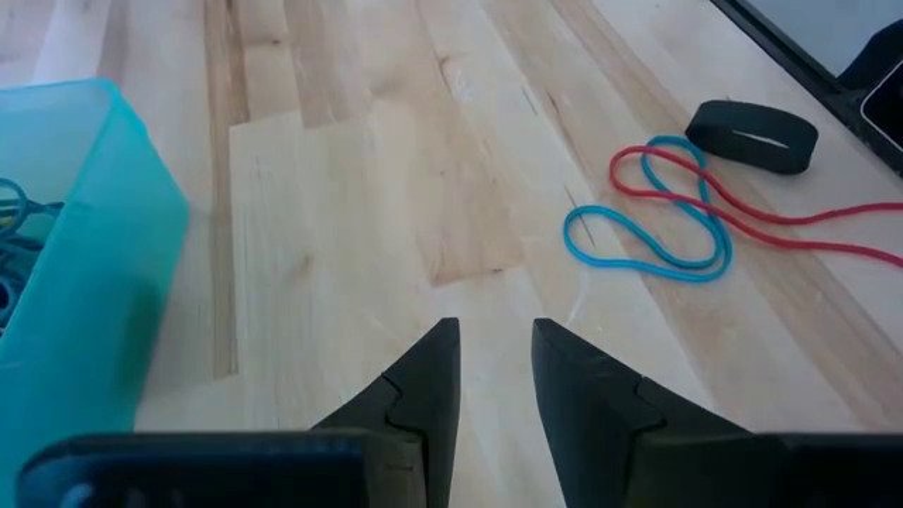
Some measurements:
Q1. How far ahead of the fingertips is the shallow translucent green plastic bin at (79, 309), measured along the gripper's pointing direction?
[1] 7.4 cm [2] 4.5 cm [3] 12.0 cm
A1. [2]

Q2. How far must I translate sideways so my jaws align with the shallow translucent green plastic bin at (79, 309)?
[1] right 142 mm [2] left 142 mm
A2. [2]

